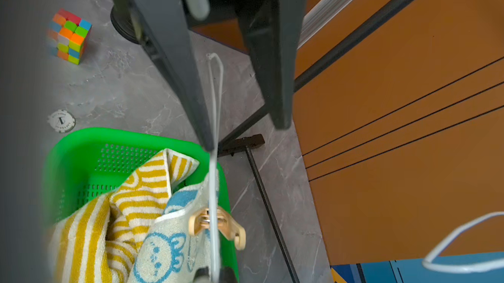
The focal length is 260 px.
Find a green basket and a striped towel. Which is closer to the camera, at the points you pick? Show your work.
Green basket: at (92, 160), depth ≈ 38.4 cm
Striped towel: at (94, 244), depth ≈ 26.3 cm
Depths: 26.3 < 38.4
Closer: striped towel
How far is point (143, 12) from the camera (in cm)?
10.2
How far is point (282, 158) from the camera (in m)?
0.700
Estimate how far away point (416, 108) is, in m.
0.532
